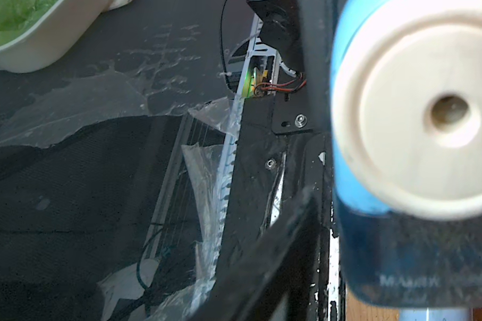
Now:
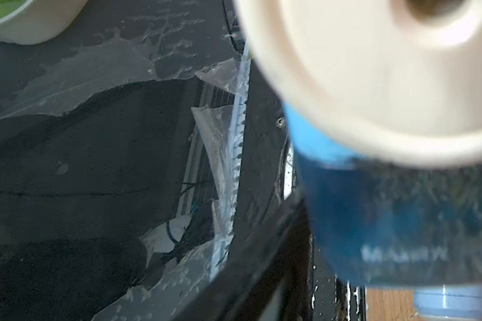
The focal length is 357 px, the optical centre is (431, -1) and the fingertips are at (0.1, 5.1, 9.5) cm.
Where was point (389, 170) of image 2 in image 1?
[405, 220]
